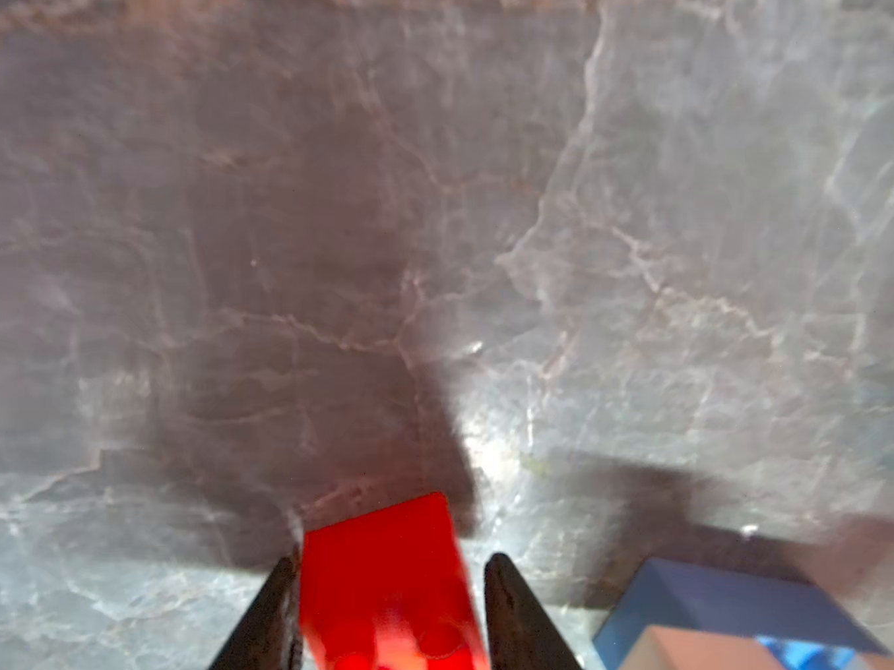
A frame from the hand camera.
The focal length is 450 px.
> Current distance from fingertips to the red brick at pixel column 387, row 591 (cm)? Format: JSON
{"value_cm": 1.2}
